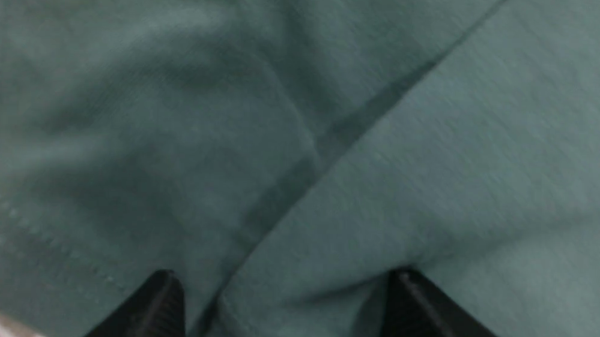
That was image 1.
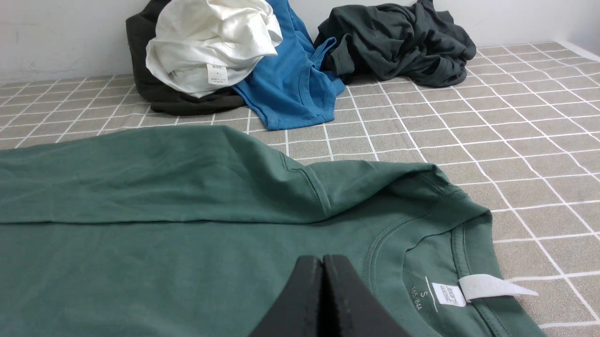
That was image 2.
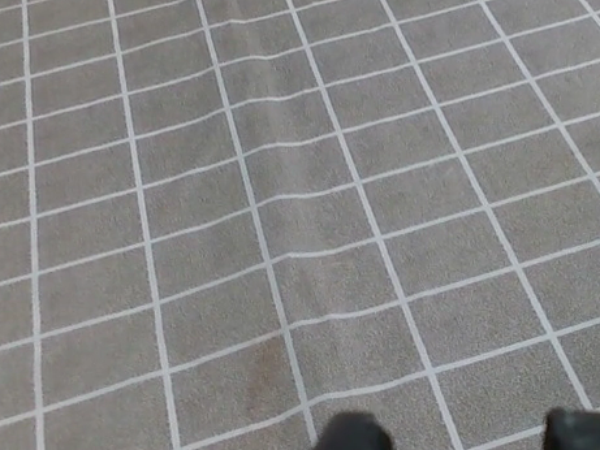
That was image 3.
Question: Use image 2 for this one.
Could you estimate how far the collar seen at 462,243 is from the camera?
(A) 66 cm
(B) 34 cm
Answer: (B)

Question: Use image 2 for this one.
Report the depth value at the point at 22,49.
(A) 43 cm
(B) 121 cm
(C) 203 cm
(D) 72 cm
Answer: (D)

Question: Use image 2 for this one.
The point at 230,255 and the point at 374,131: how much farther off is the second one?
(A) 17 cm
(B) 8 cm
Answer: (A)

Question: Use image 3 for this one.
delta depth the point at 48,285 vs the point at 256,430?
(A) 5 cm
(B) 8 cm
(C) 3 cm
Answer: (B)

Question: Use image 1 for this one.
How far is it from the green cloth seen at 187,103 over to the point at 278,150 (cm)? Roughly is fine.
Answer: 2 cm

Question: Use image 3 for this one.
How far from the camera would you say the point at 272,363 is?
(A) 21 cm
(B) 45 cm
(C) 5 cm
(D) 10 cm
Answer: (B)

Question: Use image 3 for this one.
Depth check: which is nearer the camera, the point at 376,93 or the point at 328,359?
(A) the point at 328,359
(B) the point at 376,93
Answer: (A)

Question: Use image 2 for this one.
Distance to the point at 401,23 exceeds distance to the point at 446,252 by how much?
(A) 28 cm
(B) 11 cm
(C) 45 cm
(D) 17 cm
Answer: (A)

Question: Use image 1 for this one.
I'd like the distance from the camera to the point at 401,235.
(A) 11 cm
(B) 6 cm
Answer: (A)

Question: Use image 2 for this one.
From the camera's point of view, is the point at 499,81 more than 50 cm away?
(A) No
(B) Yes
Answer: (B)

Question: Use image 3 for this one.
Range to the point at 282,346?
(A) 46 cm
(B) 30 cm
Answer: (A)

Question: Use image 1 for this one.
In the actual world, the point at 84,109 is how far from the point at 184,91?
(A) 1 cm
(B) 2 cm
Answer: (B)

